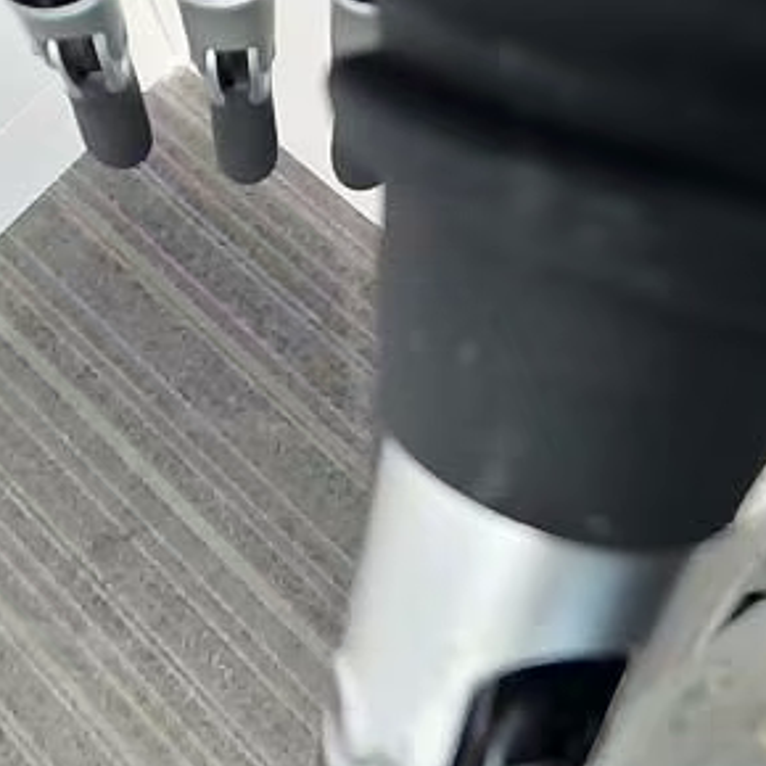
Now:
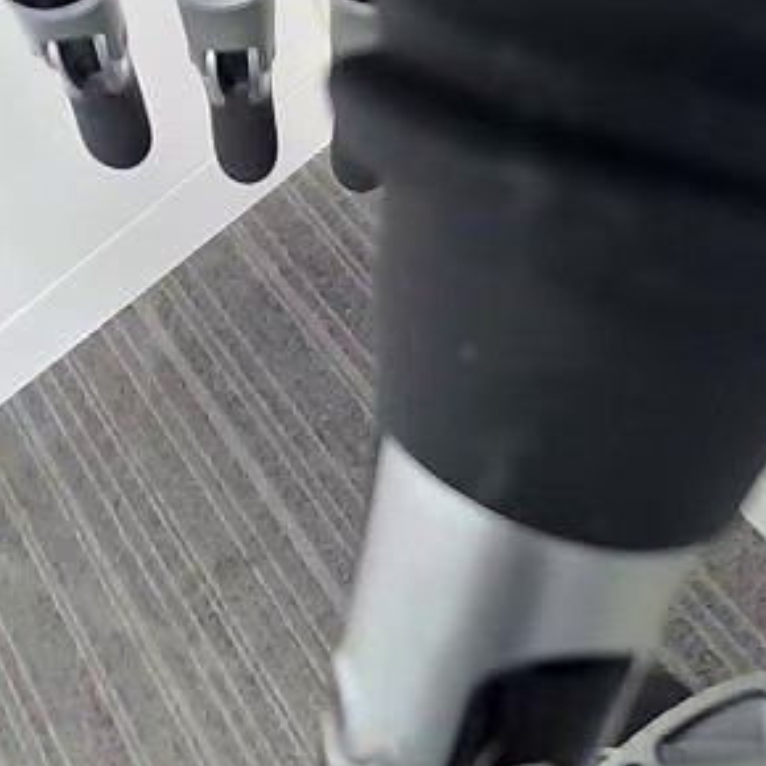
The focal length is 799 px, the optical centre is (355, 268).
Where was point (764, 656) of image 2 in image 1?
hidden
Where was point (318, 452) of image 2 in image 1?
[184, 411]
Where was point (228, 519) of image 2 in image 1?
[99, 496]
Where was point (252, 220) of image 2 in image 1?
[75, 178]
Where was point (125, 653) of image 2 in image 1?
[5, 659]
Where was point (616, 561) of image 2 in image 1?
on the gripper
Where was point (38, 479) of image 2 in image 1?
out of view
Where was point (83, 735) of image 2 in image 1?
out of view
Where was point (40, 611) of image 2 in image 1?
out of view
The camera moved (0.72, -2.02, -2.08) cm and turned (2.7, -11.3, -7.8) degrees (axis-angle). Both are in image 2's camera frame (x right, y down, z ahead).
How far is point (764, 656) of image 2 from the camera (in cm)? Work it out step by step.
Match in image 1: hidden, so can't triangulate
Estimated depth ≈ 54.3 cm
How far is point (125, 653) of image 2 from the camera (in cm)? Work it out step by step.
Match in image 1: (5, 659)
Lens distortion: small
Corrected for the turn = (5, 659) rotated by (-2.7, 11.3, 7.8) degrees = (125, 639)
Shift in y = 639 − 653 = -14 px
Pixels from centre = 639 − 268 = 371 px
Depth = (focal length × move down − pixels from centre × move ahead) / shift = (799 × (-2.02) − 371 × (-2.08)) / (-14) = (-1613.98 − (-771.68)) / (-14) = -842.3 / (-14) = 60.2 cm
